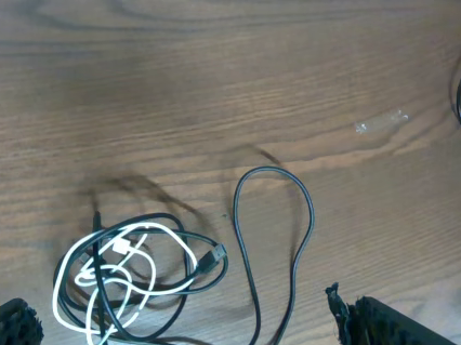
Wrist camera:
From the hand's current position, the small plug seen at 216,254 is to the right.
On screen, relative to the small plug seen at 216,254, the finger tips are lower.
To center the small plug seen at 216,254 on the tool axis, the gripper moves 0.020 m to the right and 0.110 m down.
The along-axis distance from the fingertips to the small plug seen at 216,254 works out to 0.183 m.
